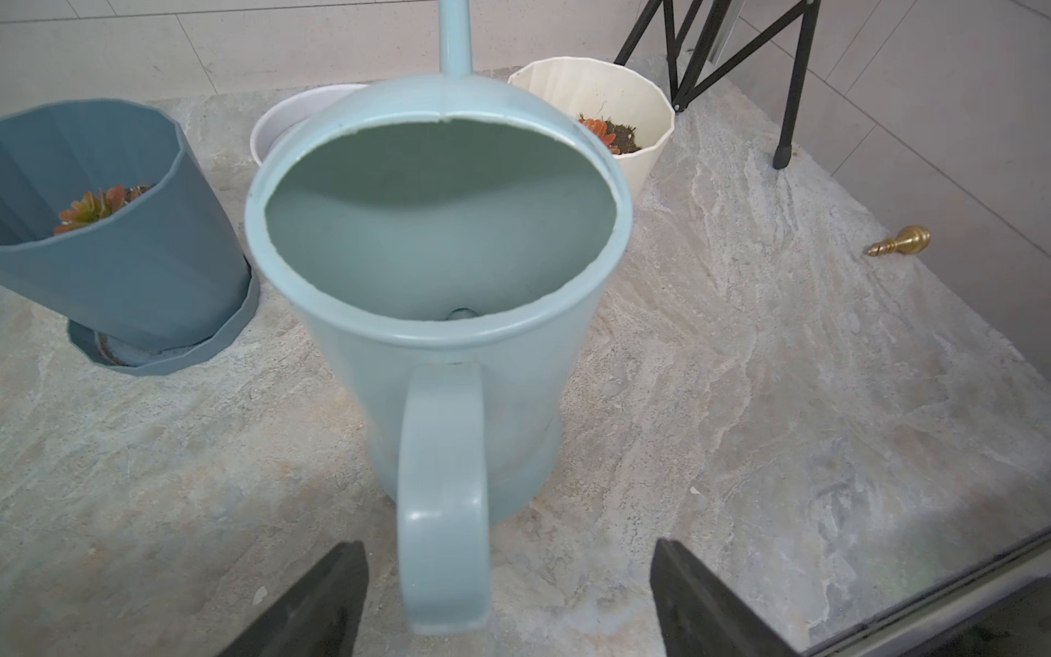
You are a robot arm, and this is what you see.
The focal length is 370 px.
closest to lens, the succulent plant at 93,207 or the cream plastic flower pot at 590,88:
The succulent plant
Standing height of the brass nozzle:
0.6 in
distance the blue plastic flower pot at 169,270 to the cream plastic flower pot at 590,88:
15.2 in
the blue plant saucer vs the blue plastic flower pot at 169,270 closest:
The blue plastic flower pot
